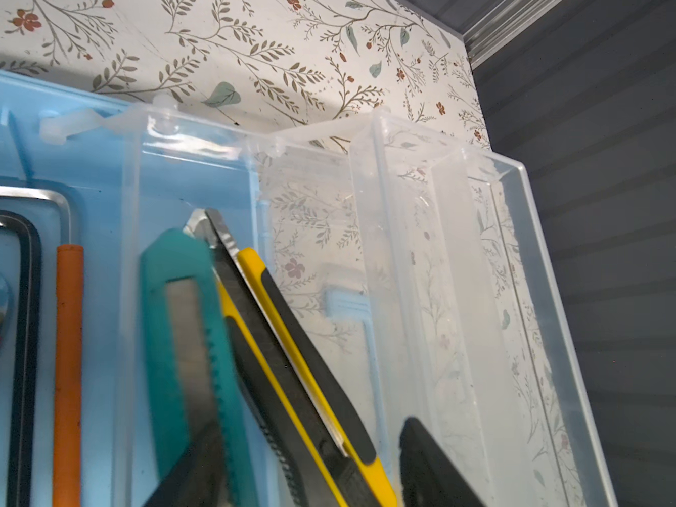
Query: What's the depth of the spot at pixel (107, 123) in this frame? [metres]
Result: 0.124 m
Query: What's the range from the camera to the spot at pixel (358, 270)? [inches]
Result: 11.3 in
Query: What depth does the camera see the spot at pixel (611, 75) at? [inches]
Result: 17.7 in
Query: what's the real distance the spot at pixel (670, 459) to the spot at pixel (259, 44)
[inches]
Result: 22.9 in
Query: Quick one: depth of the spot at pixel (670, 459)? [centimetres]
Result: 40.5 cm
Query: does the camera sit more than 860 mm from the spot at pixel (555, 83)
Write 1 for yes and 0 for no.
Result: 0
